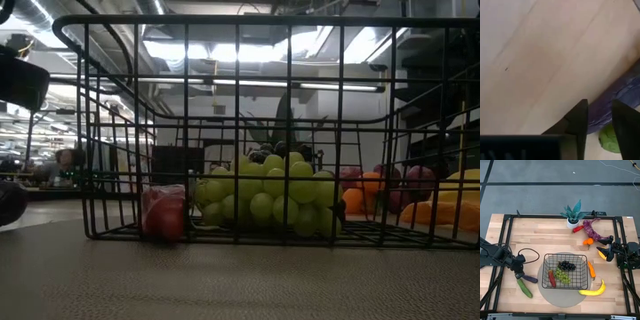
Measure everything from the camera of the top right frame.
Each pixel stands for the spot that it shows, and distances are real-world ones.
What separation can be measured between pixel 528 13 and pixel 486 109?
3.32 inches

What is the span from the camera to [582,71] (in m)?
0.135

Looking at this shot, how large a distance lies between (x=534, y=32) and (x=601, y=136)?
0.364ft

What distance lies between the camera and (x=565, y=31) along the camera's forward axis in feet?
0.414

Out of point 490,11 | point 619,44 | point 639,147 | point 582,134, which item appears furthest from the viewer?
point 619,44

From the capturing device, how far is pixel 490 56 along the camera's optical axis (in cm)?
12.0

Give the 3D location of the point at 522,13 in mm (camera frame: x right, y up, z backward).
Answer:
(-28, 52, -119)

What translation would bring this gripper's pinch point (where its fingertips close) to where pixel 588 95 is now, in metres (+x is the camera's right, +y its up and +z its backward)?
(0.000, 0.004, -0.034)

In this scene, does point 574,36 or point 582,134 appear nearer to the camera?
point 582,134

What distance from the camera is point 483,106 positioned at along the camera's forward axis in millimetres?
126

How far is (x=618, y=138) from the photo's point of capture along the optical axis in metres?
0.077

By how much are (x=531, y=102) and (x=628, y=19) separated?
0.121m

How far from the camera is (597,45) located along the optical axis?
0.133 metres

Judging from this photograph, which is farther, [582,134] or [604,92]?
[604,92]

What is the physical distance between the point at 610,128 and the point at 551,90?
0.216ft

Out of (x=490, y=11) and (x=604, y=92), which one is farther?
(x=604, y=92)

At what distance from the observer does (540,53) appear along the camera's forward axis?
12.6cm

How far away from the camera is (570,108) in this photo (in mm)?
139

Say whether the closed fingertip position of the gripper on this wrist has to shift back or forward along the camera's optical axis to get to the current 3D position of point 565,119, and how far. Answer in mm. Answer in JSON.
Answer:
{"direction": "back", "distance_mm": 34}

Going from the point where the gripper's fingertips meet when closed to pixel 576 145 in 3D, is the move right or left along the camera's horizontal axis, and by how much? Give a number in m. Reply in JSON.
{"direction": "left", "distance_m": 0.022}

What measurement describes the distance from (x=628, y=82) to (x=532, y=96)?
86 millimetres

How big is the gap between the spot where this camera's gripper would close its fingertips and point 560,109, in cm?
4.3

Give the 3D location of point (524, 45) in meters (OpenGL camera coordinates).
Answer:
(-0.028, 0.028, -0.123)

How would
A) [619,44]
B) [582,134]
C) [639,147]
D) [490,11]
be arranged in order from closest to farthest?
[639,147]
[582,134]
[490,11]
[619,44]

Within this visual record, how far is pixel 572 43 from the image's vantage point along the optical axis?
0.129 metres

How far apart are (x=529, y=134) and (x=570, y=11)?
0.376 ft

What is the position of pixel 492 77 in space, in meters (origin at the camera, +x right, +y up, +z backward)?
(-0.052, 0.002, -0.123)
